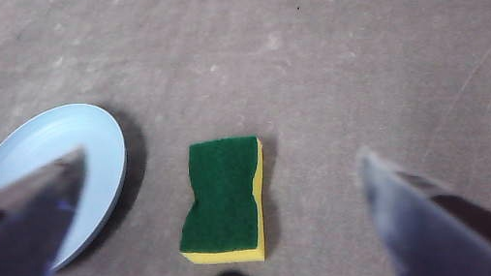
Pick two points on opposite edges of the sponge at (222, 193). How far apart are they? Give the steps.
Actual span ≈ 10.3 cm
Edge pixels: (222, 139), (222, 262)
Apparent span = 262 - 139 = 123 px
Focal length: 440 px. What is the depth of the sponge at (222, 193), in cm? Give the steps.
Depth = focal length × actual span / apparent span = 440 × 10.3 / 123 = 36.8 cm
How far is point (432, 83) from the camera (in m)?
0.397
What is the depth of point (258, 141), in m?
0.397
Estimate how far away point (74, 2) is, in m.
0.708
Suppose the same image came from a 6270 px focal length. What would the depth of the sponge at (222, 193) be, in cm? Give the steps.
Depth = focal length × actual span / apparent span = 6270 × 10.3 / 123 = 525.0 cm
